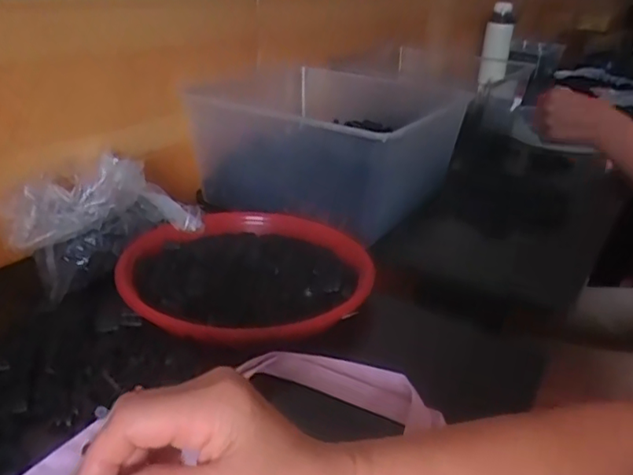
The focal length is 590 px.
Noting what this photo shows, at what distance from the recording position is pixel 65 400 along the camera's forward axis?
0.414m

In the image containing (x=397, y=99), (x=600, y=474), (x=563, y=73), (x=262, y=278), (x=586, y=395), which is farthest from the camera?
(x=563, y=73)

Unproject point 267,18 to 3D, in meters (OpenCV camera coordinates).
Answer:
(-0.104, -0.467, 1.257)

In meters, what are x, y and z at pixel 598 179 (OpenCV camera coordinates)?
(0.433, -0.089, 0.900)

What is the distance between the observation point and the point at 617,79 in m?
1.901

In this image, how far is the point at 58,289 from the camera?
53.5 centimetres

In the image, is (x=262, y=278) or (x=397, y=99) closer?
(x=262, y=278)

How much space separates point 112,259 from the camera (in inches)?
22.30

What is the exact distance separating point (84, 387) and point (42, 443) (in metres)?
0.049

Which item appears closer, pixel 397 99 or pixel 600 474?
pixel 600 474

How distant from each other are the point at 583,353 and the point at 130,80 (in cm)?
72.2

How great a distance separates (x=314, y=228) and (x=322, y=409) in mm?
250

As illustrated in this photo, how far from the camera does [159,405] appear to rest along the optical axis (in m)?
0.266

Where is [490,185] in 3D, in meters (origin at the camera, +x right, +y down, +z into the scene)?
(0.260, -0.077, 0.879)

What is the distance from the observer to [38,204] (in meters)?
0.542

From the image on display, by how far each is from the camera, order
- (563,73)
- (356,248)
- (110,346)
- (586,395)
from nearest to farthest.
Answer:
1. (110,346)
2. (356,248)
3. (586,395)
4. (563,73)

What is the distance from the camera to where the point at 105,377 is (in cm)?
43.4

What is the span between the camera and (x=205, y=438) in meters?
0.263

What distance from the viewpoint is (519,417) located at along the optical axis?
0.358 meters

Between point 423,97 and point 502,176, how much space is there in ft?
0.562

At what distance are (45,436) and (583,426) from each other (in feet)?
1.120

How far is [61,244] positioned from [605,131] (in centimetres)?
64.2

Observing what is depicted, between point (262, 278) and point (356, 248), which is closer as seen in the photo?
point (262, 278)
